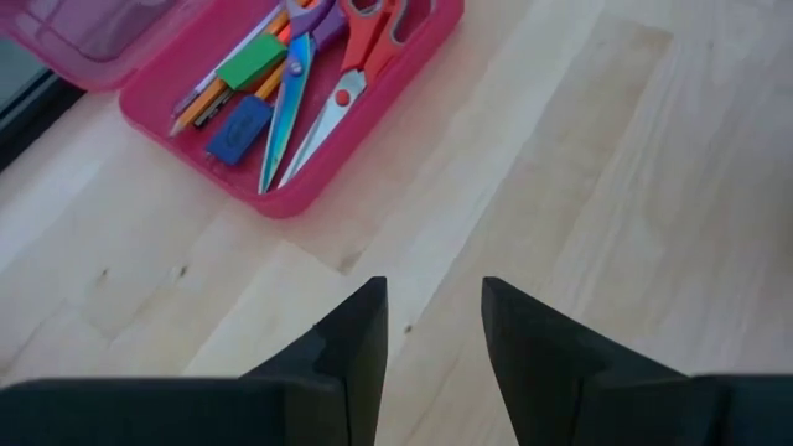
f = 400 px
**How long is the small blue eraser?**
about 1.9 inches

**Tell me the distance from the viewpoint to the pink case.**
about 11.2 inches

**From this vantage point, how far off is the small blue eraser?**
about 10.0 inches

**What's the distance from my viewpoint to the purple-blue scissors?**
about 10.9 inches

